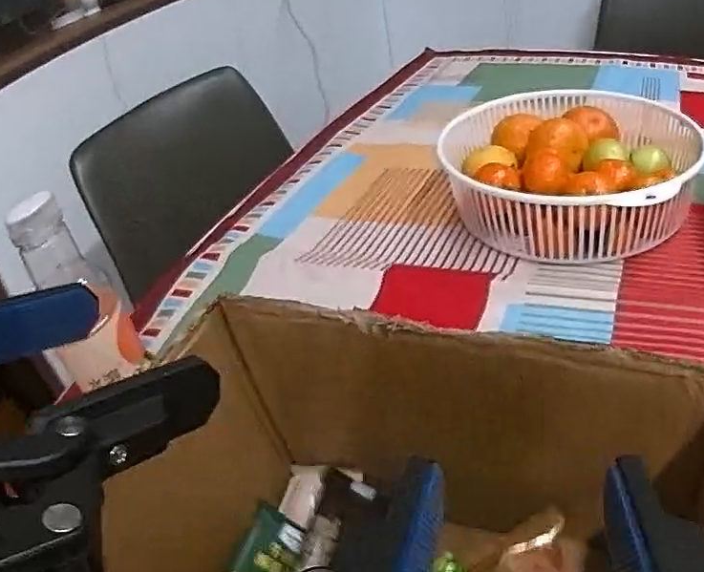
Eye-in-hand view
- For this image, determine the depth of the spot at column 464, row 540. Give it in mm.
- Approximately 292mm.
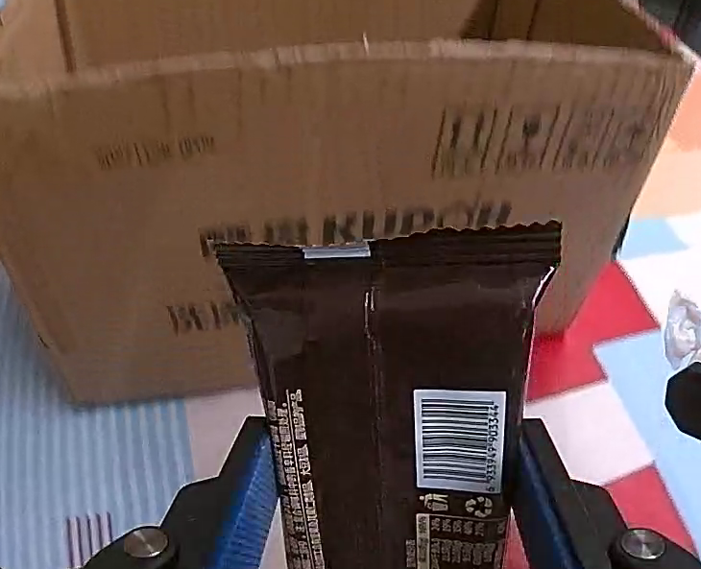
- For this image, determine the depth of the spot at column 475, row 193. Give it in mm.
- Approximately 185mm.
